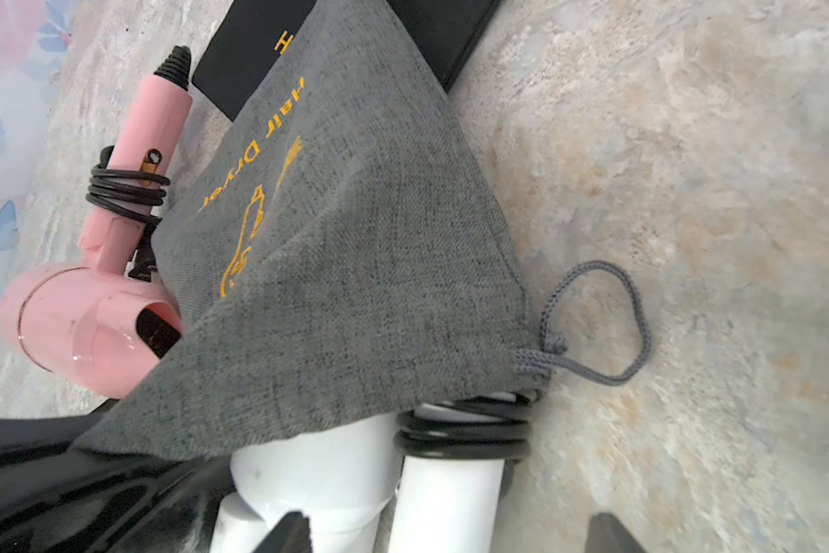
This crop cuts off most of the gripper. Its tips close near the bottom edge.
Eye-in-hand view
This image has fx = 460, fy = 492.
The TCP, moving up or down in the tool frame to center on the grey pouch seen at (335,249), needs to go 27 millimeters up.
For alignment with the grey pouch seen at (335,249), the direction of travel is left.
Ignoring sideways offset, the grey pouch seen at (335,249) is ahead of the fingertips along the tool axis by 78 millimeters.
